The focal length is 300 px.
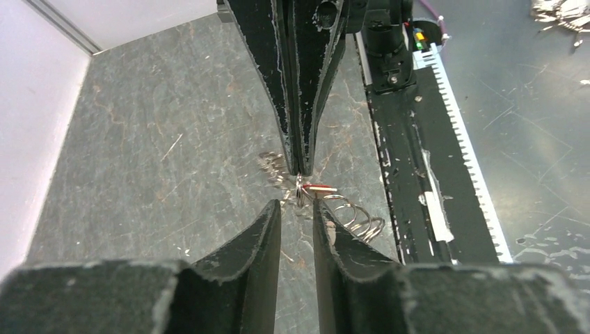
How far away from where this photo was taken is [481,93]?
1.510ft

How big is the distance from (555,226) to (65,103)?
1.018 meters

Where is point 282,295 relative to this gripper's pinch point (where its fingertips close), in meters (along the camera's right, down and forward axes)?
(-0.023, 0.162, 0.276)

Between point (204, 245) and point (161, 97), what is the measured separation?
376 mm

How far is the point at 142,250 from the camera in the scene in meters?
0.523

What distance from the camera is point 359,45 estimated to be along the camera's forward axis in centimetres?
56.8

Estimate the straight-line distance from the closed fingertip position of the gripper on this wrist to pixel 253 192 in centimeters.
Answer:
36.5

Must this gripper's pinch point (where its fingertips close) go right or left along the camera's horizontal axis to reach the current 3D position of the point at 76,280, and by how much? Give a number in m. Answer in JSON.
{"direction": "left", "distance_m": 0.023}

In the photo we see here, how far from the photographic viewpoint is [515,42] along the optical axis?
0.480 m

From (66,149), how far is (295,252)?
2.020 feet

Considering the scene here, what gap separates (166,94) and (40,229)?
1.245 ft

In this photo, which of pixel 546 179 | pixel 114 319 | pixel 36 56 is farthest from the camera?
pixel 36 56

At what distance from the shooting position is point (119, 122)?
2.231 ft

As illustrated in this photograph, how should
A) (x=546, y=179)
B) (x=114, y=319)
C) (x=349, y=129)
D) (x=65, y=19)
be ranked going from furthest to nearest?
(x=65, y=19) → (x=349, y=129) → (x=546, y=179) → (x=114, y=319)

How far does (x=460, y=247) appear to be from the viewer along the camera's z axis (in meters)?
0.383

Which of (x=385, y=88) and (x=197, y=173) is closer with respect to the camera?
(x=385, y=88)

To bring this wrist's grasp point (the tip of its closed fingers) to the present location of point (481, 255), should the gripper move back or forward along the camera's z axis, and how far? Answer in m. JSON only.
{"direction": "forward", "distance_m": 0.223}

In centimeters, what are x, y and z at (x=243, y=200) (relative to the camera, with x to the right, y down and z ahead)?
(-9.4, 5.4, 50.5)

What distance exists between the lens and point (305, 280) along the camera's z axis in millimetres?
424

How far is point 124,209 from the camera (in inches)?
22.53

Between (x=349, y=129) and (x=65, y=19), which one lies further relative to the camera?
(x=65, y=19)

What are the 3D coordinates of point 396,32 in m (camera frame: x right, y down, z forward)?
(0.158, -0.222, 0.489)

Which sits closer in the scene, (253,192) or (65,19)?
(253,192)

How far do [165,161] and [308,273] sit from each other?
362mm

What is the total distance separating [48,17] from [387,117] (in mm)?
875

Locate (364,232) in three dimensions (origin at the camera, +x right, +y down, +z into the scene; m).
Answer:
(0.093, 0.091, 0.428)

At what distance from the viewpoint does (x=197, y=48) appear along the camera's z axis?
0.710 meters
